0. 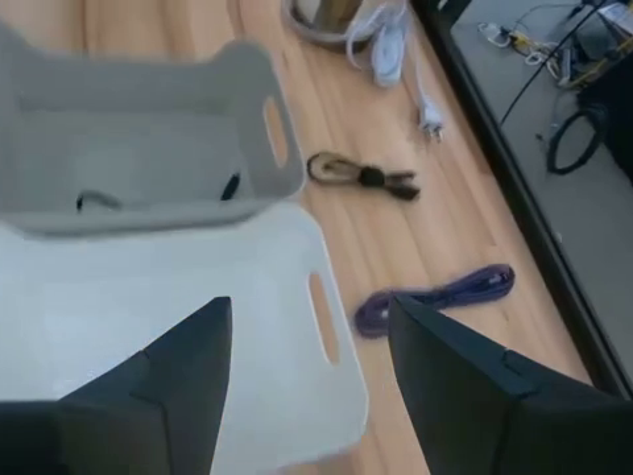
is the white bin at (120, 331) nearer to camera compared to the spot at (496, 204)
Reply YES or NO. YES
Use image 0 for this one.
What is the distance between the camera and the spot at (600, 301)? 176.7 cm
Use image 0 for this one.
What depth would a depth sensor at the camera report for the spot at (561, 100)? 230.5 cm
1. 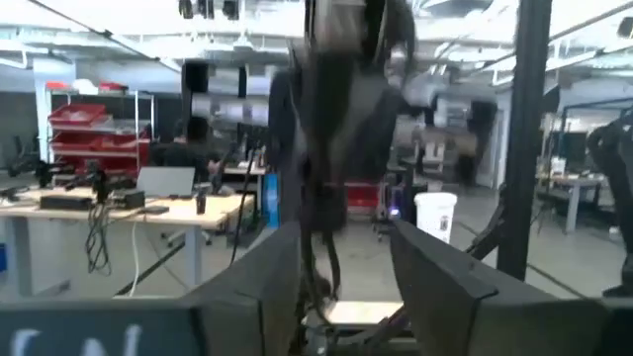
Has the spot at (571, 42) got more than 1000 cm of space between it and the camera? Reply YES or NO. NO
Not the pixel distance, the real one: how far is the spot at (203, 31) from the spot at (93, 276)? 300.1 cm
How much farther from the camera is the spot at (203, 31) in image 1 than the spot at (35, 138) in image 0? 366.1 cm
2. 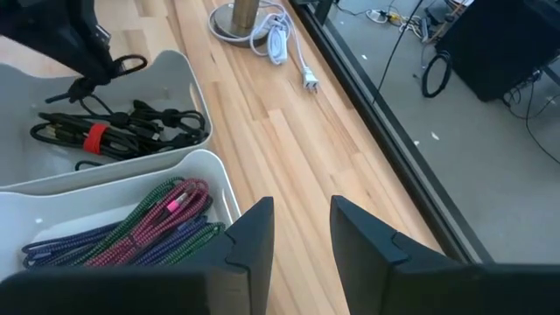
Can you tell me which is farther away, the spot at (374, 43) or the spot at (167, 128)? the spot at (374, 43)
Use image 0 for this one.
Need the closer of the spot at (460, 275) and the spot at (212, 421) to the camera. the spot at (212, 421)
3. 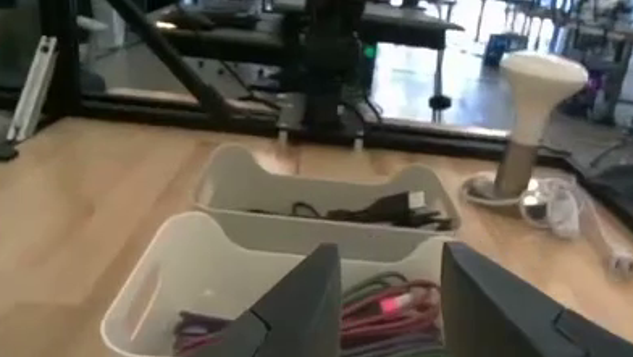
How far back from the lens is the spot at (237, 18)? 128.8 cm
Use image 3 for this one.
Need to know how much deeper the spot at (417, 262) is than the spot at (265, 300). 27.3 cm
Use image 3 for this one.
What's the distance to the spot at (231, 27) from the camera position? 126.4 cm
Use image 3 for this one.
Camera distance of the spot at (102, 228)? 47.2 cm
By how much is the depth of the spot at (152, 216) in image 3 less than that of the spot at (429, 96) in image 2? 142.8 cm
